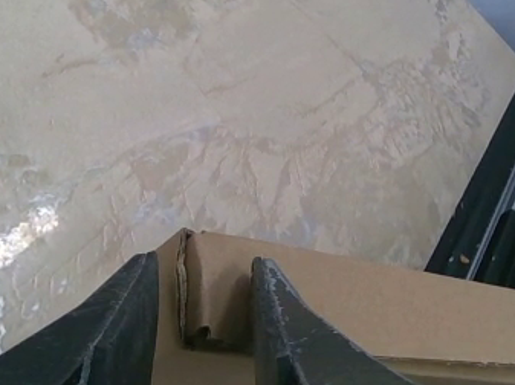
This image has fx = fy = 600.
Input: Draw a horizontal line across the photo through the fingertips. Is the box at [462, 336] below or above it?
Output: below
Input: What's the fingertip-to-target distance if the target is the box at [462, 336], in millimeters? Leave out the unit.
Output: 82
